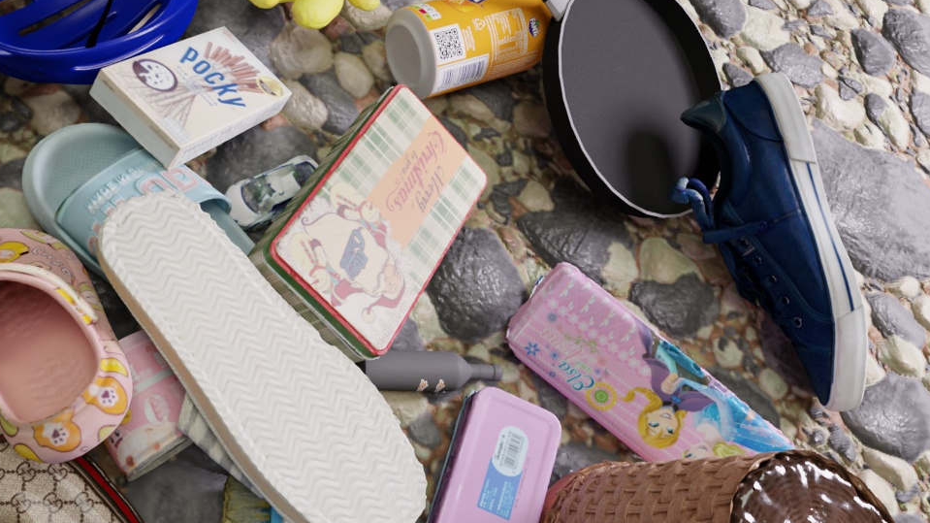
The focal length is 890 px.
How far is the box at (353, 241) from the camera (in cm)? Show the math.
Edge pixels: (451, 133), (303, 318)
Physical span ≈ 17.7 cm
Span in pixels = √((451 - 303)² + (318 - 133)²) = 237 px
Depth = focal length · physical span / span in pixels = 890 · 17.7 / 237 = 66.5 cm
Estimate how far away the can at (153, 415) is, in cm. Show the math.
Edge pixels: (138, 330), (138, 478)
Physical span ≈ 9.6 cm
Span in pixels = 478 - 330 = 148 px
Depth = focal length · physical span / span in pixels = 890 · 9.6 / 148 = 57.7 cm
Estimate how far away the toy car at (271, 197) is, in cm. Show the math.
Edge pixels: (228, 203), (318, 164)
Physical span ≈ 7.6 cm
Span in pixels = √((318 - 228)² + (203 - 164)²) = 98 px
Depth = focal length · physical span / span in pixels = 890 · 7.6 / 98 = 69.0 cm
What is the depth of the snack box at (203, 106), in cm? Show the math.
Edge pixels: (90, 88), (291, 94)
Physical span ≈ 15.1 cm
Span in pixels = √((291 - 90)² + (94 - 88)²) = 201 px
Depth = focal length · physical span / span in pixels = 890 · 15.1 / 201 = 66.9 cm
